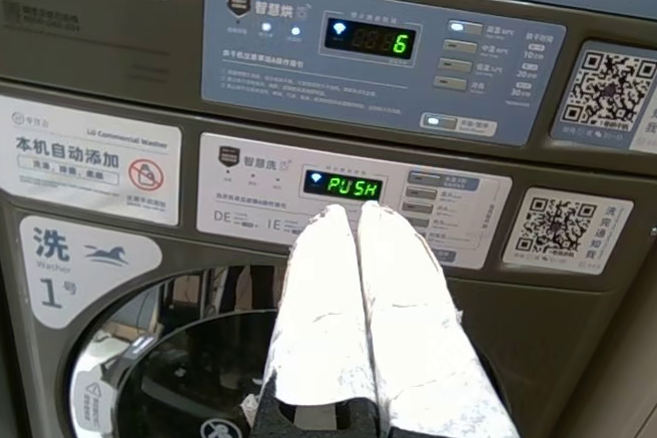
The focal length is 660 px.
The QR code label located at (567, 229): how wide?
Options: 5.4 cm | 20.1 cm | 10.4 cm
10.4 cm
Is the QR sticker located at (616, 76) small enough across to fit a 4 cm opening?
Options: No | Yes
No
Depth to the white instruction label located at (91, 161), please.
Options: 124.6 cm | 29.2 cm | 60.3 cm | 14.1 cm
60.3 cm
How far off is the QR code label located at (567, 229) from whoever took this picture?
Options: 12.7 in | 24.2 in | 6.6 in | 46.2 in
24.2 in
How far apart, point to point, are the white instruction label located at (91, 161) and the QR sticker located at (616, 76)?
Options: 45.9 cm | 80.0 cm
45.9 cm
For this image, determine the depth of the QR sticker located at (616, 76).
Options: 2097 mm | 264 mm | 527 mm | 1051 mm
527 mm
